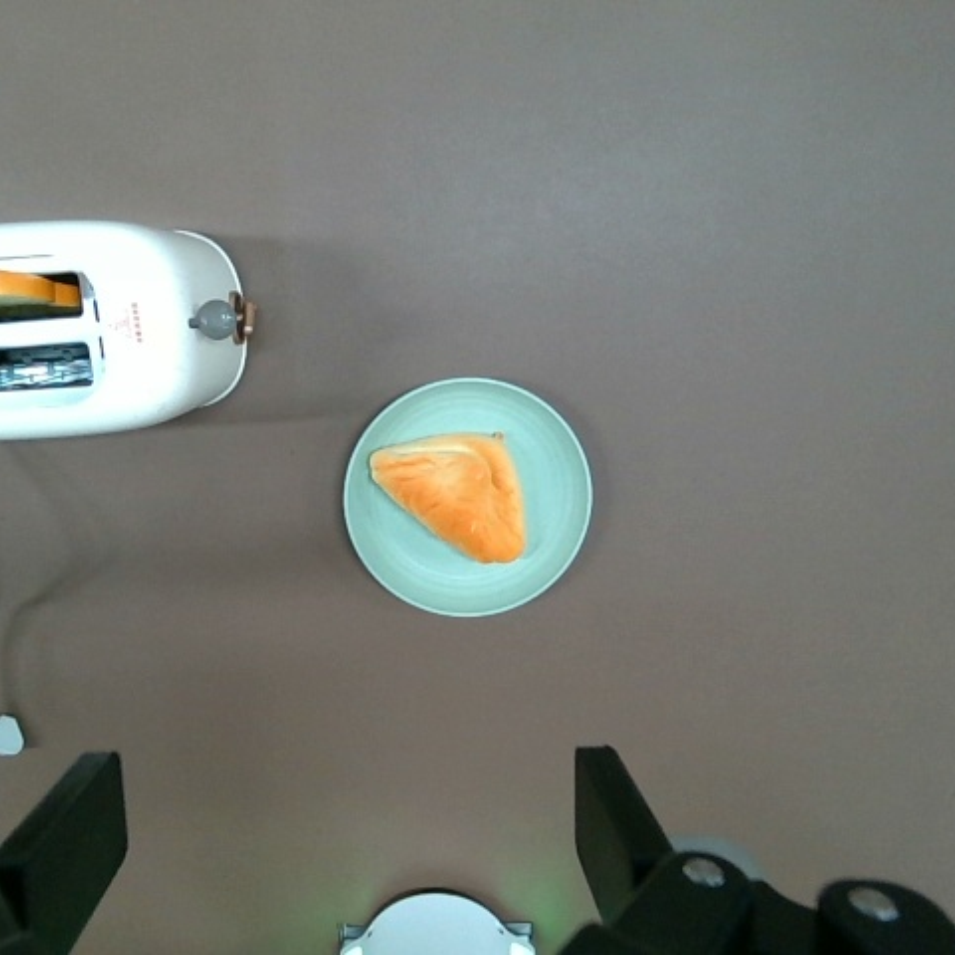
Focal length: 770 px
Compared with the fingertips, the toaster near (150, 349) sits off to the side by 5.7 inches to the left.
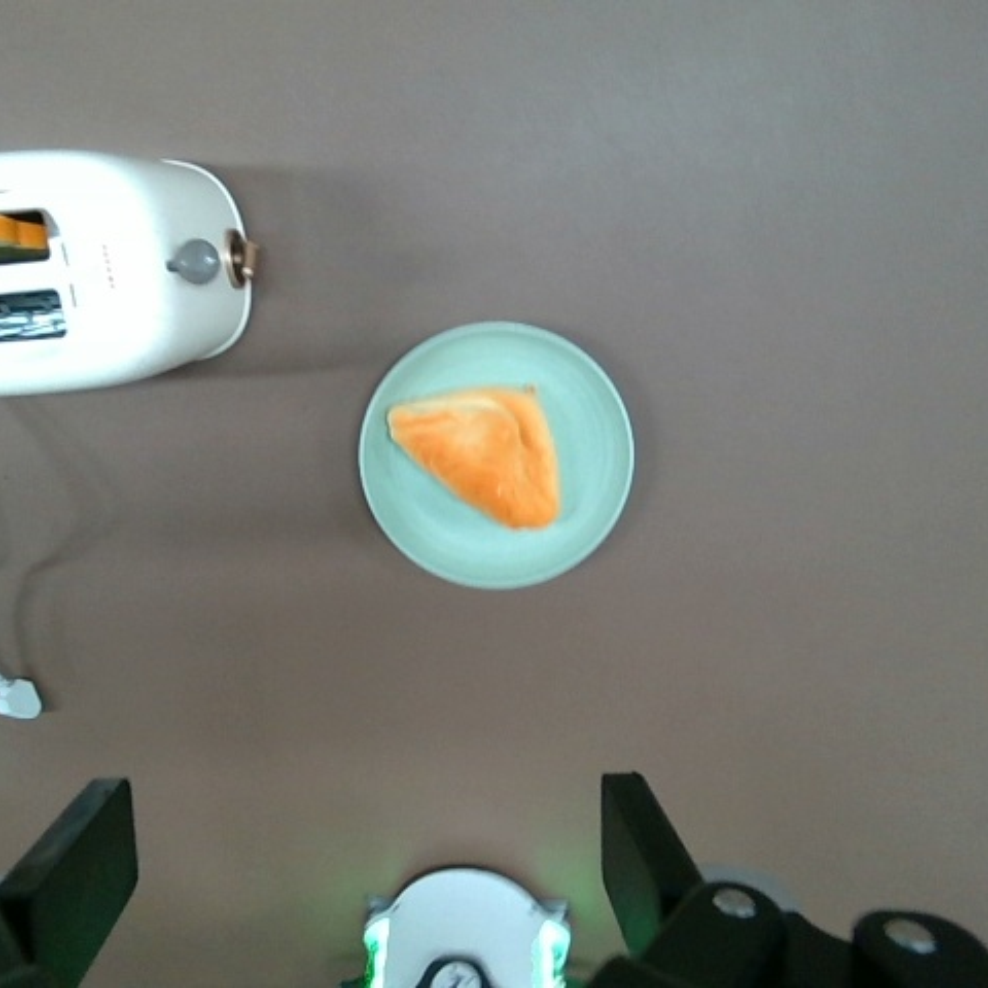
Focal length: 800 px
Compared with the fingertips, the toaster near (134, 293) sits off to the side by 5.8 inches to the left.
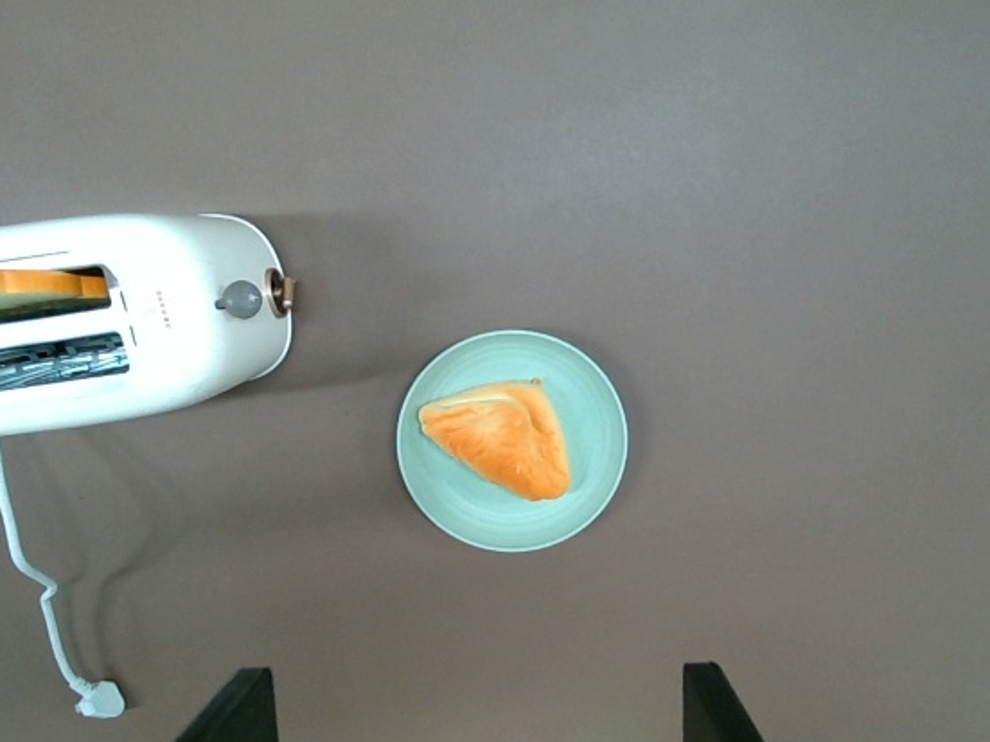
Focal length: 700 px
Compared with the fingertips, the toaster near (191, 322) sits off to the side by 8.0 inches to the left.
